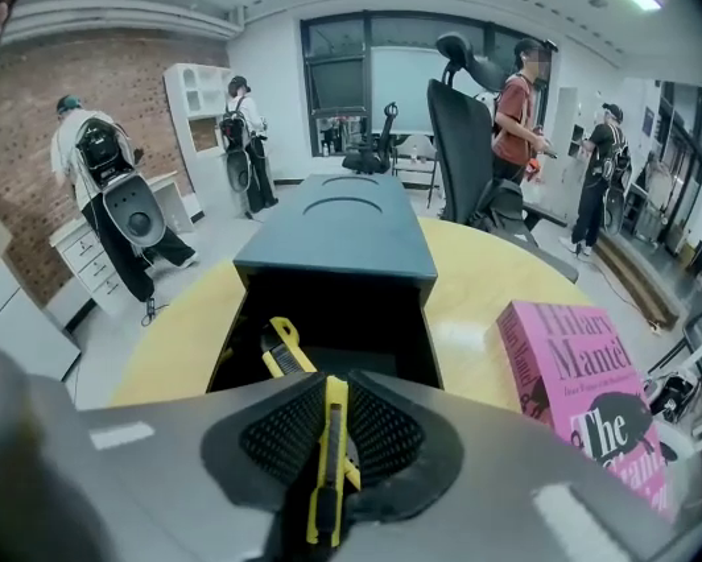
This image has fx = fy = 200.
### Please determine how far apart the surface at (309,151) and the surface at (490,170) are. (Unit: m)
2.75 metres.

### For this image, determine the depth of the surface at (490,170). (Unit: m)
0.70 metres.

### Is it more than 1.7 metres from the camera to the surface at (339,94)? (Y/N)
Y.

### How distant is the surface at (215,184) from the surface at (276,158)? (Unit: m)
1.27 metres.

